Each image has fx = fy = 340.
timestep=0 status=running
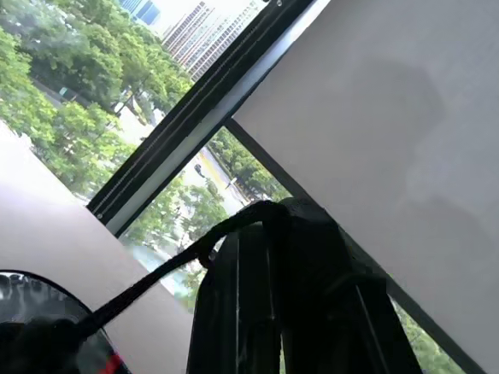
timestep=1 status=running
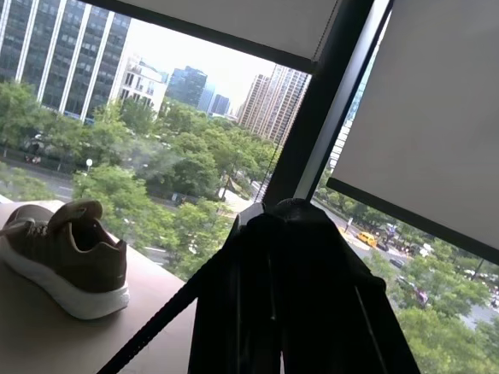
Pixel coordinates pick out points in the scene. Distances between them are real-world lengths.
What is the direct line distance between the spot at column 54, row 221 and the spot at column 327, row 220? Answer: 0.436 metres
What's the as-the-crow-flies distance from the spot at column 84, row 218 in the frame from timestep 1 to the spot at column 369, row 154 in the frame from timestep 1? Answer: 0.546 metres
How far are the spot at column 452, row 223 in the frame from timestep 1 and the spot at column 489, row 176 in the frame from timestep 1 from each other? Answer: 0.107 metres
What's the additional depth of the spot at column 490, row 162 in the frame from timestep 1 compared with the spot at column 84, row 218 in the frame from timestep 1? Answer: 0.168 metres
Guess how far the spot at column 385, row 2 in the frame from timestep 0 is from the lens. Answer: 0.627 metres
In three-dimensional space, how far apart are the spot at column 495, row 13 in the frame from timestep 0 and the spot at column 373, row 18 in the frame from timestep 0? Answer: 0.195 metres
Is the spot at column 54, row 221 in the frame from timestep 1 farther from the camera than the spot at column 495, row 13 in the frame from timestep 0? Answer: no
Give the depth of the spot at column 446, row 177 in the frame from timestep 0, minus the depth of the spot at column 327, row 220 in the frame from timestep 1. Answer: 0.552 metres
